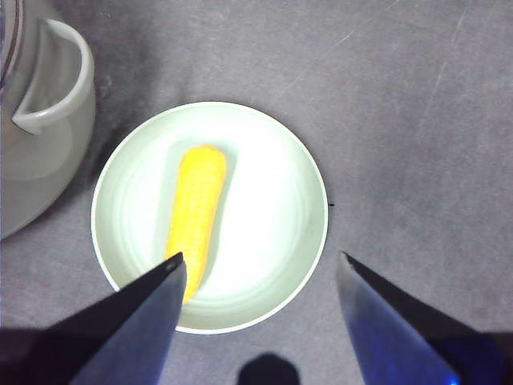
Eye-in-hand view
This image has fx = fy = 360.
Which way should I jog the tool to line it up with the corn seen at (x=202, y=172), left or right?
A: right
B: left
B

How far ahead along the tool axis is the corn seen at (x=202, y=172) from the TCP?
A: 168 cm
B: 17 cm
C: 78 cm
D: 37 cm
B

